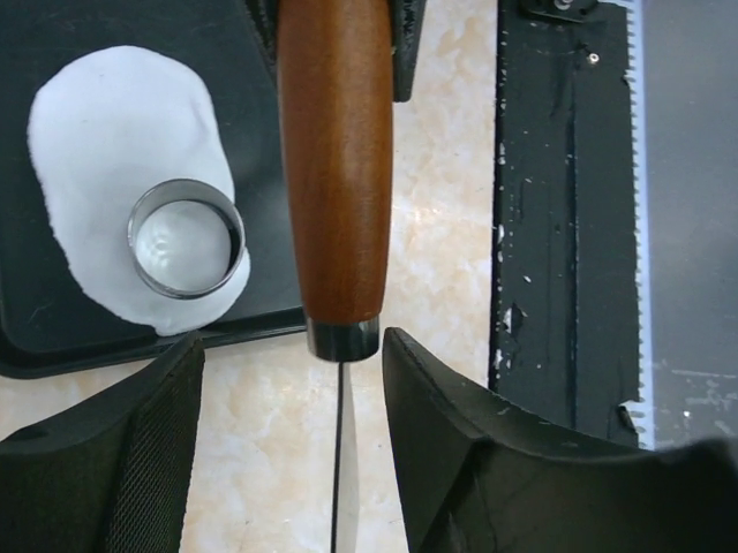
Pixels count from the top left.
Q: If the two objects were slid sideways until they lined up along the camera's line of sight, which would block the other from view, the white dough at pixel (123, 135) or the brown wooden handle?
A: The brown wooden handle.
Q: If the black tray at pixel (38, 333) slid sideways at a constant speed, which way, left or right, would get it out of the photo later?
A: Right.
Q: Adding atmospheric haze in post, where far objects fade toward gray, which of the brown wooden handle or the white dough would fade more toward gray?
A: The white dough.
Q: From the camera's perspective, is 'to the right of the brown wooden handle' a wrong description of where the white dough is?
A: Yes.
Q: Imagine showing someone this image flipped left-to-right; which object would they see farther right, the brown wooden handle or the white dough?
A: The white dough.
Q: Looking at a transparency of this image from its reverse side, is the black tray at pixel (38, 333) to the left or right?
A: Right.
